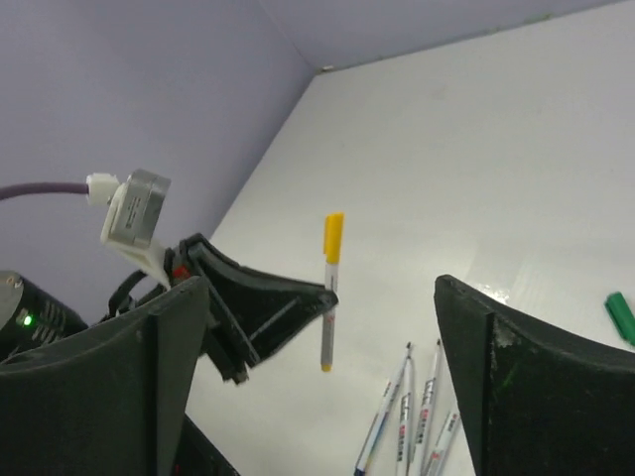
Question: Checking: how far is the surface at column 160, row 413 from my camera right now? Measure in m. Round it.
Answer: approximately 0.11 m

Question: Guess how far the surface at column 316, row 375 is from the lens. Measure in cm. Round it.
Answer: approximately 45 cm

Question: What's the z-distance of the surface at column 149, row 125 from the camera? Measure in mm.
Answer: approximately 710 mm

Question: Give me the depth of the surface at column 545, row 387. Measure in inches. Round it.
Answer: approximately 3 in

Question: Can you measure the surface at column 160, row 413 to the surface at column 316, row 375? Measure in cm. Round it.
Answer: approximately 36 cm

